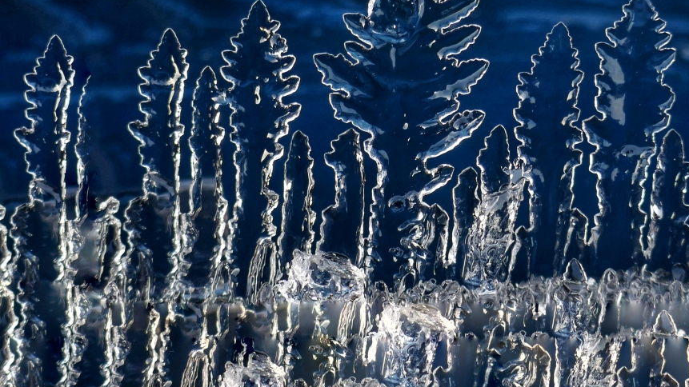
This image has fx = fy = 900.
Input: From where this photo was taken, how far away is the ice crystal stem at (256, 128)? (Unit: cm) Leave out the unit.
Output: 6.3
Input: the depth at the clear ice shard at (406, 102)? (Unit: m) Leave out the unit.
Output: 0.063
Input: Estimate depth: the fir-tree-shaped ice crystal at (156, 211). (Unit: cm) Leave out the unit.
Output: 6.3
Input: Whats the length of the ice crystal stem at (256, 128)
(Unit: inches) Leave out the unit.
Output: 0.8
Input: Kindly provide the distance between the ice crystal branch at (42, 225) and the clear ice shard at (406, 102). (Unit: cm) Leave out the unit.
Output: 2.7
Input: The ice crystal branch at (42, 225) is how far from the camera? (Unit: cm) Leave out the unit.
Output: 6.3
